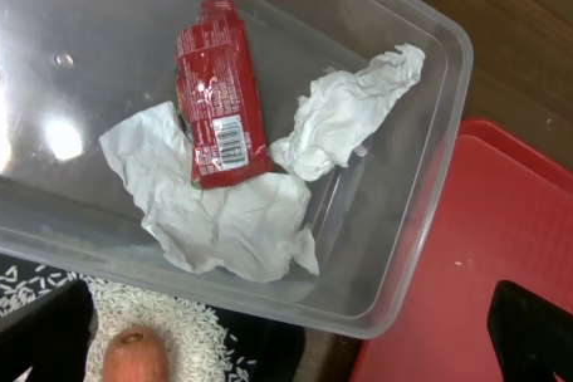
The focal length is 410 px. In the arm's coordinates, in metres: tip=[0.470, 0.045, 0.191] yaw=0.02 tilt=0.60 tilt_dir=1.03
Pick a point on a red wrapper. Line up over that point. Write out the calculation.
Red wrapper: pixel (216, 91)
Spot straight below the gripper: (200, 221)
Error right in the image ~ 0.008 m
Error up in the image ~ 0.079 m
Image right, in the arm's axes = (cos(yaw), sin(yaw)) = (cos(0.02), sin(0.02)) = (1.000, 0.020)
Image up, in the arm's axes = (-sin(yaw), cos(yaw)) = (-0.020, 1.000)
Move = error right * image right + error up * image up = 0.008 * (1.000, 0.020) + 0.079 * (-0.020, 1.000) = (0.006, 0.079) m
New position = tip + move = (0.470, 0.045) + (0.006, 0.079) = (0.476, 0.124) m
Distance to move = sqrt(0.006**2 + 0.079**2) = 0.079 m
Lined up already (within 0.02 m)? 0.079 >= 0.02, so no
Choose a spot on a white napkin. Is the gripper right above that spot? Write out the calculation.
White napkin: pixel (228, 226)
Spot straight below the gripper: (200, 221)
Error right in the image ~ 0.019 m
Error up in the image ~ -0.005 m
Image right, in the arm's axes = (cos(yaw), sin(yaw)) = (cos(0.02), sin(0.02)) = (1.000, 0.020)
Image up, in the arm's axes = (-sin(yaw), cos(yaw)) = (-0.020, 1.000)
Move = error right * image right + error up * image up = 0.019 * (1.000, 0.020) + (-0.005) * (-0.020, 1.000) = (0.019, -0.005) m
New position = tip + move = (0.470, 0.045) + (0.019, -0.005) = (0.489, 0.040) m
Distance to move = sqrt(0.019**2 + (-0.005)**2) = 0.01965 m
Lined up (within 0.02 m)? 0.01965 < 0.02, so yes
